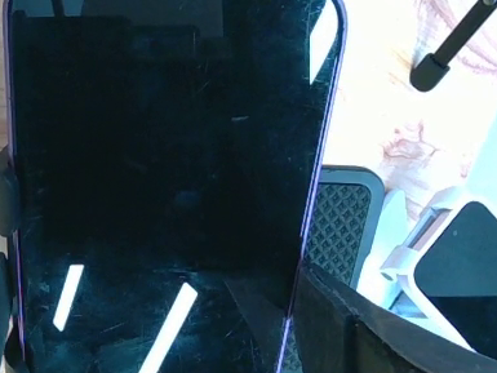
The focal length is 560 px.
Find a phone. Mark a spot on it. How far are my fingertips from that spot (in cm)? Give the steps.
Where the fingertips would meet: pixel (150, 268), depth ≈ 14.9 cm
Phone: pixel (176, 56), depth ≈ 11.0 cm
Ahead = object depth - fingertip depth = 11.0 - 14.9 = -3.9 cm
Right of the fingertips ≈ 0.7 cm
Down from the fingertips ≈ -4.7 cm
Total distance = √(ahead² + right² + down²) = √((-3.9)² + 0.7² + (-4.7)²) = 6.1 cm
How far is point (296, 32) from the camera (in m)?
0.110
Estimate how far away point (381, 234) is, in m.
0.370
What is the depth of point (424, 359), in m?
0.078
